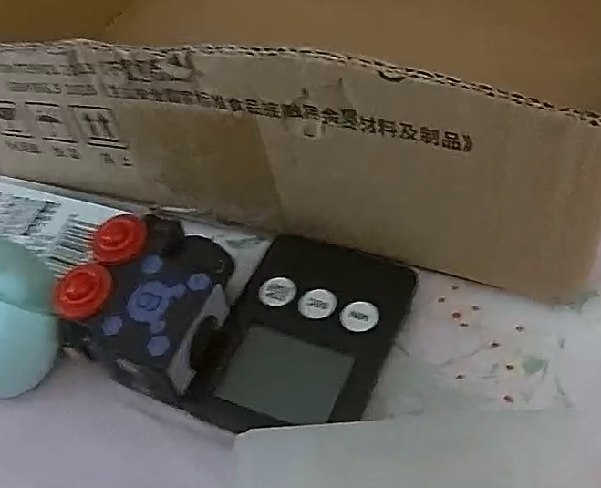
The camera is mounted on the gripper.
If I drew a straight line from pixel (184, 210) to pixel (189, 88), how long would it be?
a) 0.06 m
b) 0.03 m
a
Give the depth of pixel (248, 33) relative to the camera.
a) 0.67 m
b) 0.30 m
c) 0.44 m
b
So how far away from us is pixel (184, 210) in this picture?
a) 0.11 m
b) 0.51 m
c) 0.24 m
c
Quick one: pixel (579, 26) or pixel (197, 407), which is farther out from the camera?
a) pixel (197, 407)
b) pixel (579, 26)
b
